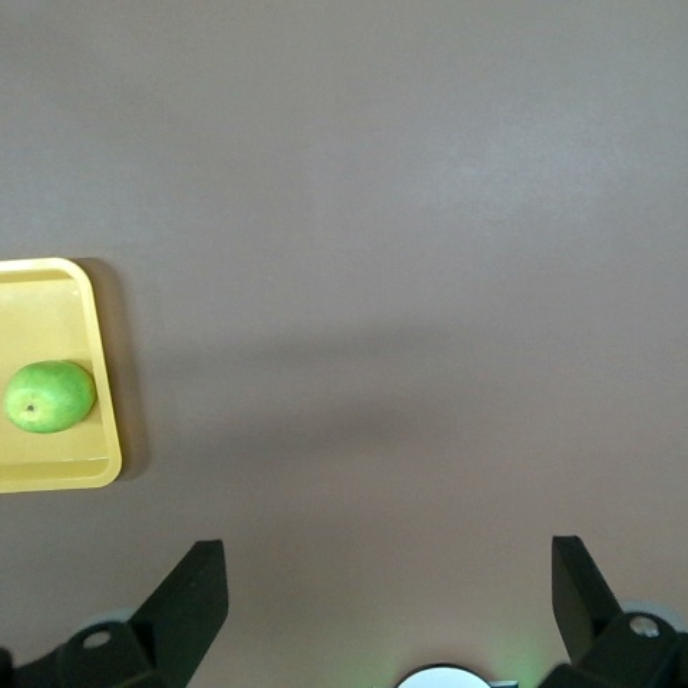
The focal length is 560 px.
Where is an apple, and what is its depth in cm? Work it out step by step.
Location: (49, 396)
Edge pixels: (45, 361), (53, 432)
Apparent size = sqrt((53 - 45)**2 + (432 - 361)**2) = 71 px
True size ~ 7.7 cm
Distance = focal length * true size / apparent size = 560 * 7.7 / 71 = 60.7 cm
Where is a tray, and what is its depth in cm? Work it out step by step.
Location: (23, 308)
Edge pixels: (31, 260), (44, 491)
Apparent size = sqrt((44 - 31)**2 + (491 - 260)**2) = 231 px
True size ~ 26.5 cm
Distance = focal length * true size / apparent size = 560 * 26.5 / 231 = 64.2 cm
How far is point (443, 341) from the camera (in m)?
0.621
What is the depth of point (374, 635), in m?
0.698
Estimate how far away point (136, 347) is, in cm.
63.3
